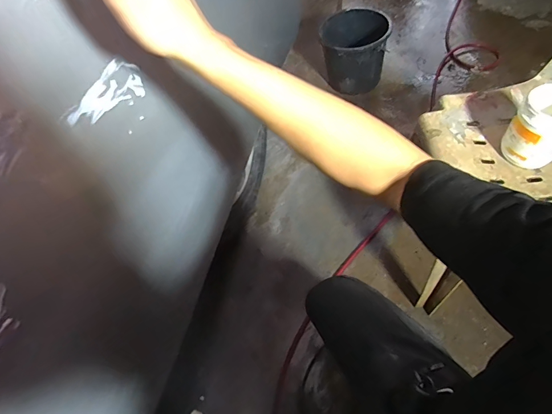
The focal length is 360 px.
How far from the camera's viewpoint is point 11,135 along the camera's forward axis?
1.064ft

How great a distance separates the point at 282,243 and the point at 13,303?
82.8 centimetres

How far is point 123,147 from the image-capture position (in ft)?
1.447

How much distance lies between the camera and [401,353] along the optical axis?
0.588m

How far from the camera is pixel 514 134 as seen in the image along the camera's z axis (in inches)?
25.62

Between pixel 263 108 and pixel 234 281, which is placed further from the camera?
pixel 234 281

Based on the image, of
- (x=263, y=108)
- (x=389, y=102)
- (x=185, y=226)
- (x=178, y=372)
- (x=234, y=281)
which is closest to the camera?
(x=263, y=108)

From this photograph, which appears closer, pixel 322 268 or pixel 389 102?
pixel 322 268

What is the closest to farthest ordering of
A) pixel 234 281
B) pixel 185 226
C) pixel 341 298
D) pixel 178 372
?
pixel 185 226 < pixel 341 298 < pixel 178 372 < pixel 234 281

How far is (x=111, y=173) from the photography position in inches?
16.93

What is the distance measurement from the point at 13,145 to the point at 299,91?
0.842ft

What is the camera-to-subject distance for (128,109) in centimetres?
44.3

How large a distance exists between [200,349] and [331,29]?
1.206 meters

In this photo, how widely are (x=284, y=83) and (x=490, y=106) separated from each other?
2.105ft

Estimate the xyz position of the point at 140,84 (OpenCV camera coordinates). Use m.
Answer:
(-0.166, -0.152, 0.456)

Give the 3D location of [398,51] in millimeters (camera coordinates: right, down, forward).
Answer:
(551, -696, 1555)

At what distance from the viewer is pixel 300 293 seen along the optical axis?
3.441 feet

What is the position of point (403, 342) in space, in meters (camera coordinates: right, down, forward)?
(0.220, 0.233, 0.598)

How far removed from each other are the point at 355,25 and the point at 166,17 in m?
1.259

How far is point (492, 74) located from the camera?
4.362ft

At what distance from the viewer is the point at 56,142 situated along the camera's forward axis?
365 mm

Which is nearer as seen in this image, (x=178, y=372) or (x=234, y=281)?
(x=178, y=372)

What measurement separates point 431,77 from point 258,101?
1314mm
